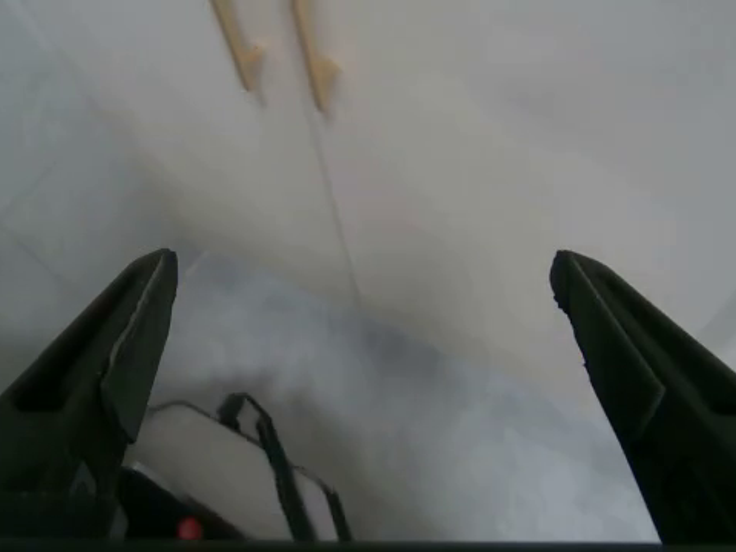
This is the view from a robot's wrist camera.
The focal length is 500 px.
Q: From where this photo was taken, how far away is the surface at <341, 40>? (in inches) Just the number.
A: 16.4
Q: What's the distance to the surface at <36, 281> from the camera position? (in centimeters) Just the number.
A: 75.3
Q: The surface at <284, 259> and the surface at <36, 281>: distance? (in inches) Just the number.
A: 15.6
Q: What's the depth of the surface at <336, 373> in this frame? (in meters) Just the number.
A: 0.868
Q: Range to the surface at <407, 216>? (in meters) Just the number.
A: 0.597
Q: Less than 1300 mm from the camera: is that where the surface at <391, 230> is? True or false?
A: True.
